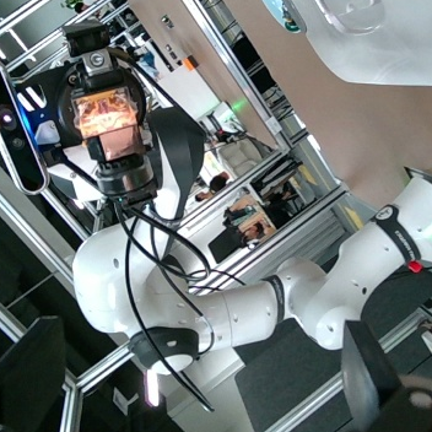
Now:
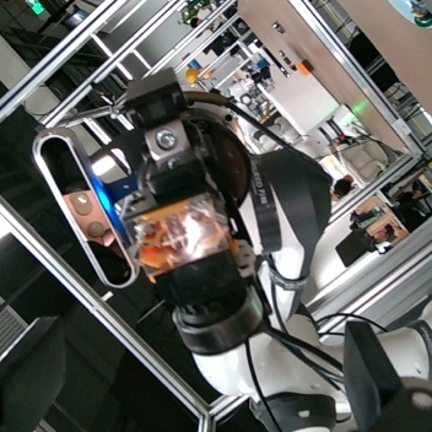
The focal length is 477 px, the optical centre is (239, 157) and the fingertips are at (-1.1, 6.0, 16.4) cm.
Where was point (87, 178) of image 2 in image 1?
[15, 103]
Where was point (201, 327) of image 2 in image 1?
[115, 175]
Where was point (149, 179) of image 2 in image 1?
[88, 80]
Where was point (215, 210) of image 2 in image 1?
[132, 100]
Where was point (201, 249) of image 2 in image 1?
[119, 123]
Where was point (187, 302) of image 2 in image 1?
[106, 158]
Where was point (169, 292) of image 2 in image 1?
[96, 150]
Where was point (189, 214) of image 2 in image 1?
[114, 99]
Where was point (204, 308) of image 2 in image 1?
[117, 164]
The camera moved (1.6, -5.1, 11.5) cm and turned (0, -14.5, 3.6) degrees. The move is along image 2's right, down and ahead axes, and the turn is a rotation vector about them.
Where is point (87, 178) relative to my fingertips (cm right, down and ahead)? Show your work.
Same point in image 1: (15, 103)
Lens distortion: small
Without the rotation = (15, 103) rotated by (0, 14.5, -3.6) degrees = (147, 117)
Disparity in y = 117 - 178 = -61 px
Pixels from centre = 117 - 157 = -40 px
Depth = (focal length * move down - pixels from centre * move ahead) / disparity = (477 * (-5.1) - (-40) * 11.5) / (-61) = (-2432.7 - (-460)) / (-61) = -1972.7 / (-61) = 32.3 cm
Right of the camera = (x - centre x) * depth / focal length = (87 - 239) * 32.3 / 477 = -10.3 cm
Down from the camera = (y - centre y) * depth / focal length = (178 - 157) * 32.3 / 477 = 1.4 cm
Offset = (right, down, depth) - fingertips = (-10.3, 1.4, 32.3) - (-1.1, 6.0, 16.4) = (-9.2, -4.6, 15.9) cm
Would the fingertips close on that exact spot? no
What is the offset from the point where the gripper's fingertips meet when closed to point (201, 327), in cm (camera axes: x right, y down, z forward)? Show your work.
Same point in image 1: (115, 175)
Lens distortion: small
Without the rotation = (115, 175) rotated by (0, 14.5, -3.6) degrees = (240, 178)
Disparity in y = 178 - 327 = -149 px
Pixels from centre = 178 - 157 = 21 px
Depth = (focal length * move down - pixels from centre * move ahead) / disparity = (477 * (-5.1) - 21 * 11.5) / (-149) = (-2432.7 - 241.5) / (-149) = -2674.2 / (-149) = 17.9 cm
Right of the camera = (x - centre x) * depth / focal length = (201 - 239) * 17.9 / 477 = -1.4 cm
Down from the camera = (y - centre y) * depth / focal length = (327 - 157) * 17.9 / 477 = 6.4 cm
Offset = (right, down, depth) - fingertips = (-1.4, 6.4, 17.9) - (-1.1, 6.0, 16.4) = (-0.3, 0.4, 1.5) cm
Would the fingertips close on that exact spot? maybe
